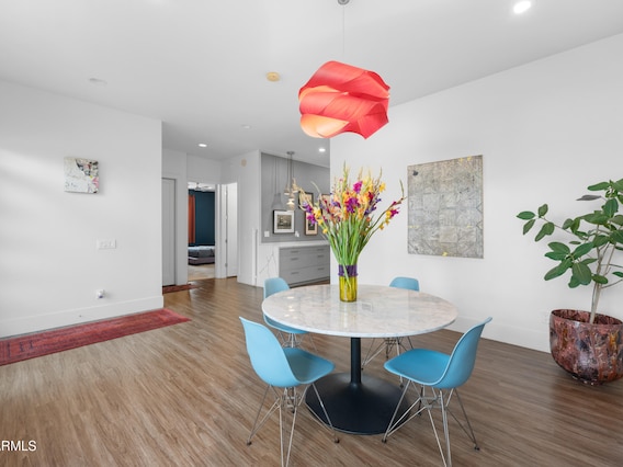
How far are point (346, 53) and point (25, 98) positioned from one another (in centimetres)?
381

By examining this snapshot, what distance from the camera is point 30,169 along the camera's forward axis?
3.67 metres

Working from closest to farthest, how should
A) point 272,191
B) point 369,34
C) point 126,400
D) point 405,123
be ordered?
point 126,400
point 369,34
point 405,123
point 272,191

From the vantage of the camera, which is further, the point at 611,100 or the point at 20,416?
the point at 611,100

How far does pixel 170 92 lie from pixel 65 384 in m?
3.28

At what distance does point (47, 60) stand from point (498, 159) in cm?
485

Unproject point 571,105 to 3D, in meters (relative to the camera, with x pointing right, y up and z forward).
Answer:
(2.52, 1.23, 3.00)

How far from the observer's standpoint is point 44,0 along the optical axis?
2.29 meters

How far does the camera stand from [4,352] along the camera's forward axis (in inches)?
123

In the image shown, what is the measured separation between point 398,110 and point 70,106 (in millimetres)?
4336

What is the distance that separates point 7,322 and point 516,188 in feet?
19.4

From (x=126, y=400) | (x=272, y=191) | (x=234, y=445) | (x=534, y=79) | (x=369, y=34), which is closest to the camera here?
(x=234, y=445)

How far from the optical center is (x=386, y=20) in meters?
2.51

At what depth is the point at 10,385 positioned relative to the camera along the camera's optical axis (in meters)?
2.49

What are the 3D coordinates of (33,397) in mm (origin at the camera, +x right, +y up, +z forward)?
(-2115, -1249, 2328)

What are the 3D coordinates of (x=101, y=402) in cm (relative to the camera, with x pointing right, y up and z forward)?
(-155, -125, 226)

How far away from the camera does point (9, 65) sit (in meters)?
3.18

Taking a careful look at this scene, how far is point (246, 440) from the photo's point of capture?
1865mm

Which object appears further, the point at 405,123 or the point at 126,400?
the point at 405,123

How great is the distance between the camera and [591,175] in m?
2.90

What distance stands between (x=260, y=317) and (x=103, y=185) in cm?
285

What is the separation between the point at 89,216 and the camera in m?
4.12

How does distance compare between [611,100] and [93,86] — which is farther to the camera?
[93,86]
